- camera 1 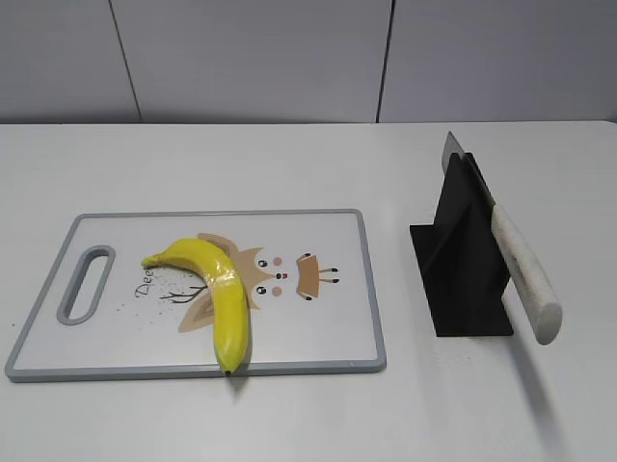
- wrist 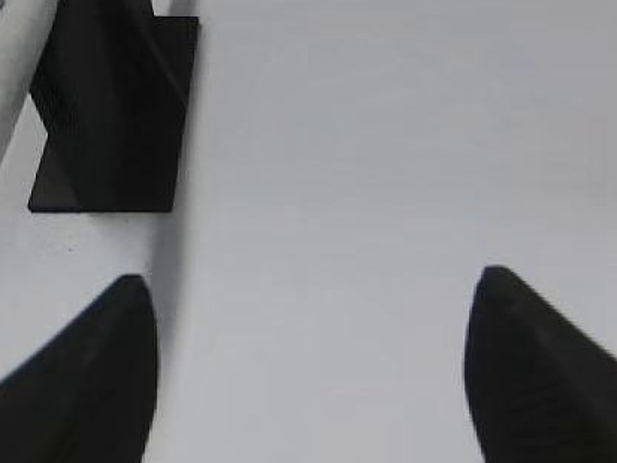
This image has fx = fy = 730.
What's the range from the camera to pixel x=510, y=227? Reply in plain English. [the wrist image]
The camera is 39.2 centimeters from pixel x=510, y=227.
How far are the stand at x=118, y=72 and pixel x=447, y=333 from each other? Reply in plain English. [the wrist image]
21.9 centimeters
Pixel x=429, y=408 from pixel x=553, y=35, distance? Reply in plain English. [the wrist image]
I get 26.3 centimeters.
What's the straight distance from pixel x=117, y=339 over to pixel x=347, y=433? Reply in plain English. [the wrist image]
Around 25.3 centimeters.
